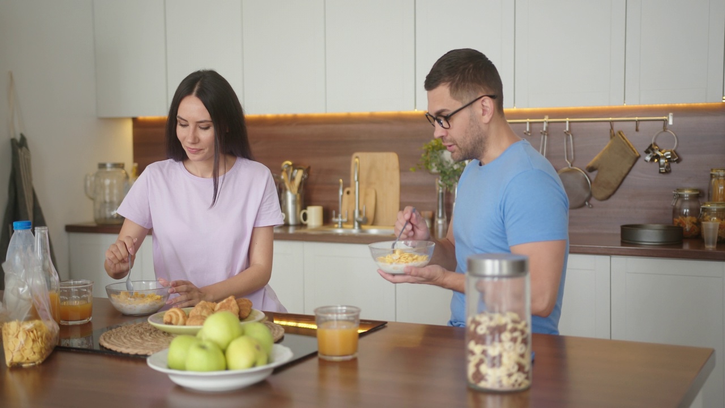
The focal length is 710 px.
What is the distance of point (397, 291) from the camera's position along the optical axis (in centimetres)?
332

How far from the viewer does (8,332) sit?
4.61ft

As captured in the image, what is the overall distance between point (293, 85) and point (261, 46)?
0.27 metres

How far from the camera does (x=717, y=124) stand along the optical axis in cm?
327

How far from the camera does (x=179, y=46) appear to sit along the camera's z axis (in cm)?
391

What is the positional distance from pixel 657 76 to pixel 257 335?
2.44 m

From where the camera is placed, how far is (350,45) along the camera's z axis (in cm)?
356

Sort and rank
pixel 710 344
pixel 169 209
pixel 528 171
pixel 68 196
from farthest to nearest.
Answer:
pixel 68 196, pixel 710 344, pixel 169 209, pixel 528 171

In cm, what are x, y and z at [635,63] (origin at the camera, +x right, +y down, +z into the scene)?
(119, -61, 309)

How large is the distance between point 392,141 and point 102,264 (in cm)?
172

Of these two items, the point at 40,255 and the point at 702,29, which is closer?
the point at 40,255

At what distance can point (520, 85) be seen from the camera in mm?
3270

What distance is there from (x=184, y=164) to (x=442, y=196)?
1.68 meters

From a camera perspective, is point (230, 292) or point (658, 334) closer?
point (230, 292)

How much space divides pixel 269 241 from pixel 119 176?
7.02 feet

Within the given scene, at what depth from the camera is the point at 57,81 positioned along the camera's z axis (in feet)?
12.7

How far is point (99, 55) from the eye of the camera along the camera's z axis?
4109 millimetres

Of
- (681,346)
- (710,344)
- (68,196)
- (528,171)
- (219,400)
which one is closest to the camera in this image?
(219,400)

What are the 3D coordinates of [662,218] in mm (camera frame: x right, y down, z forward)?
(1433, 69, 3395)

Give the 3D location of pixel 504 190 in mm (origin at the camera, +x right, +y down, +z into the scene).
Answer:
(358, -35, 1794)

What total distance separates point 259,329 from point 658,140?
2.66 metres

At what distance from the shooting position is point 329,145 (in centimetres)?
401
